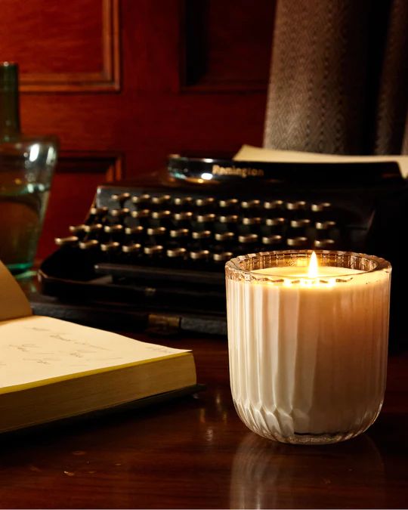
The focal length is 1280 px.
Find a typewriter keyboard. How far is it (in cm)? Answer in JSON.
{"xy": [205, 227], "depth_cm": 102.6}
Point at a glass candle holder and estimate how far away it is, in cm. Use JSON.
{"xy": [307, 342], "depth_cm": 71.8}
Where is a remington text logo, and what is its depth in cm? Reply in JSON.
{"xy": [236, 171], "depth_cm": 105.9}
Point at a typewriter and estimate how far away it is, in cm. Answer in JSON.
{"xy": [205, 231], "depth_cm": 100.7}
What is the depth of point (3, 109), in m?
1.191
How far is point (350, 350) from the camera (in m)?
0.722
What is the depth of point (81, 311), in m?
0.980
